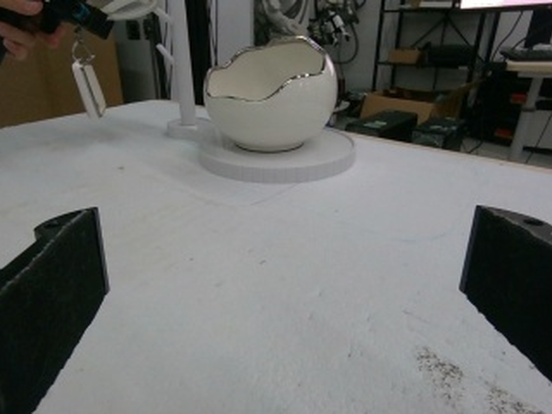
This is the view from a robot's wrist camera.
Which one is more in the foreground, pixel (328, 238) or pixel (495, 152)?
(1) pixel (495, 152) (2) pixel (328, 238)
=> 2
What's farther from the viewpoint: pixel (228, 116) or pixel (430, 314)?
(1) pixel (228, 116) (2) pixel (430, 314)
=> 1
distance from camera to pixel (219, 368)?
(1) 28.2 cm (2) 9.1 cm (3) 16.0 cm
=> 3
